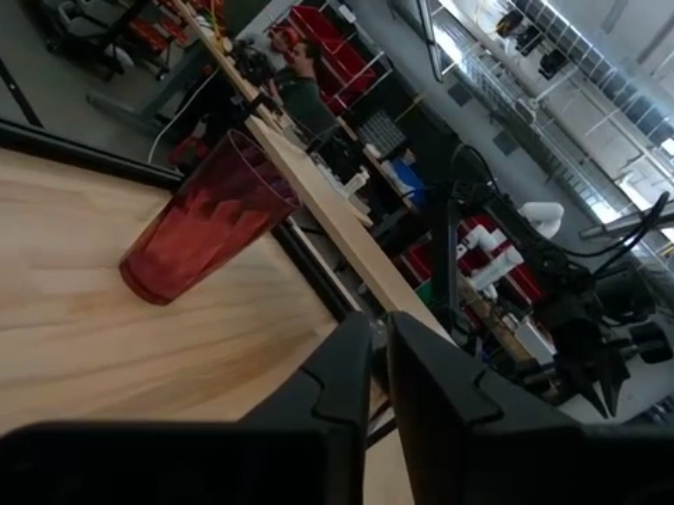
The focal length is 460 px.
- finger-to-red tumbler at (233, 201) gap (centimetres): 29.1
